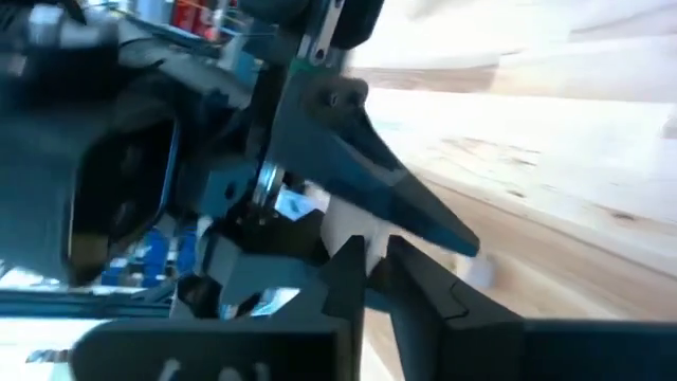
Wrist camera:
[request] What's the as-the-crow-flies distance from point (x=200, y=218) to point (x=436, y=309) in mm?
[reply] 106
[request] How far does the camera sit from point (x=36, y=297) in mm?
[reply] 554
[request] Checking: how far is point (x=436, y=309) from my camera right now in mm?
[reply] 64
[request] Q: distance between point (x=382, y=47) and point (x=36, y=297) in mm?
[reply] 680
